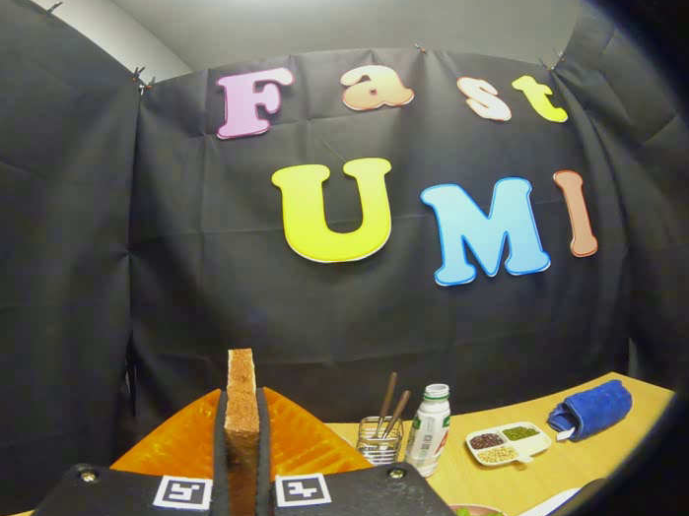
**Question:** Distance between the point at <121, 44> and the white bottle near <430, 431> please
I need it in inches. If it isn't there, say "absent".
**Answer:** 77.7

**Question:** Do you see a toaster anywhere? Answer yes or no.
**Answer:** no

